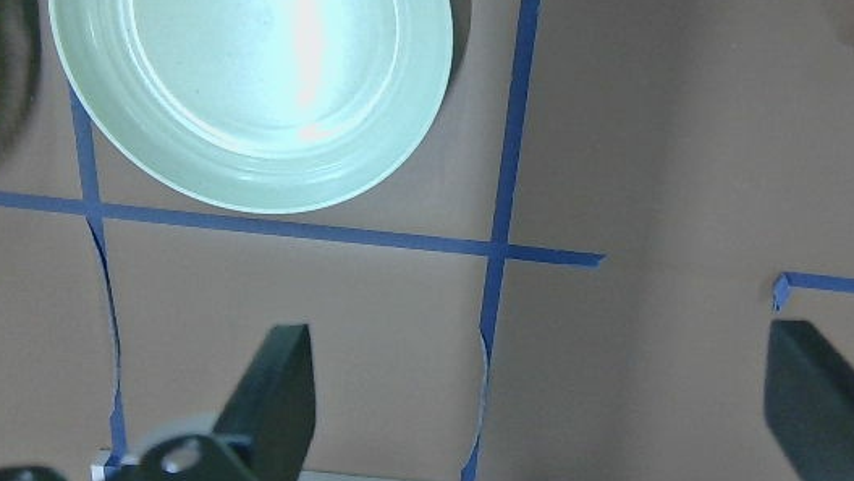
Lining my fingers up with the plate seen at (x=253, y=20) takes a sideways move of 13.3 centimetres left.
Counting only the direction the gripper points, the plate is ahead of the jaw tips by 23.8 centimetres.
In the wrist view, the vertical jog that puts the tool tip in line with the plate is 5.9 centimetres up.
